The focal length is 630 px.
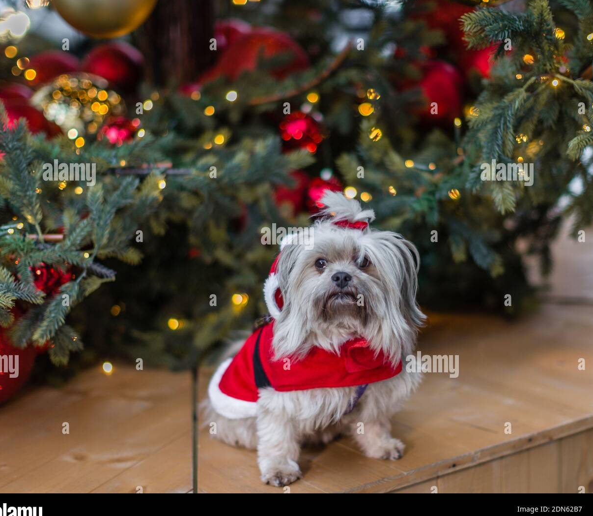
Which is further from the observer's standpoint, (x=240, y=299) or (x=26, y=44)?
(x=26, y=44)

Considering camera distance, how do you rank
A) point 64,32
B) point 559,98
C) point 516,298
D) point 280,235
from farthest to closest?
point 64,32, point 516,298, point 280,235, point 559,98

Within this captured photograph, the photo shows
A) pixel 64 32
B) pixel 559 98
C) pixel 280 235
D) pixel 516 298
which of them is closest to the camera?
pixel 559 98

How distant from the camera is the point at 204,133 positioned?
2.33 m

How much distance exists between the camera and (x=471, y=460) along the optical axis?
167 cm

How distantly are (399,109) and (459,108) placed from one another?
245 millimetres

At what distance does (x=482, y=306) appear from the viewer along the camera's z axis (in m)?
2.97

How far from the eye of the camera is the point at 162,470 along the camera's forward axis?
1.64m

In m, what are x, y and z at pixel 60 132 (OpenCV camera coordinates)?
(-0.87, -0.46, 2.32)

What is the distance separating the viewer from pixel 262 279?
234 centimetres

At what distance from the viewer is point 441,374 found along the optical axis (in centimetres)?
226

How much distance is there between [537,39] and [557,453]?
1.13 meters

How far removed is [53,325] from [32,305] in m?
0.20

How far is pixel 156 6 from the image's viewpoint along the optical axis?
2598 millimetres

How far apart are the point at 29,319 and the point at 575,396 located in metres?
1.63

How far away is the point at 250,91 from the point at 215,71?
0.24 metres

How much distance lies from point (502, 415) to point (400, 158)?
34.4 inches

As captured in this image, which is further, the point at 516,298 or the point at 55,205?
the point at 516,298

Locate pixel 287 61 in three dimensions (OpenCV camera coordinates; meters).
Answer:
(-0.03, -0.74, 2.41)

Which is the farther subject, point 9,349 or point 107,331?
point 107,331

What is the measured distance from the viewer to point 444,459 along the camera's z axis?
5.41 ft

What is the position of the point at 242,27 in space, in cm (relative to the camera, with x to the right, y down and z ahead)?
(-24, -102, 281)

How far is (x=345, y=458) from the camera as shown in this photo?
169 centimetres
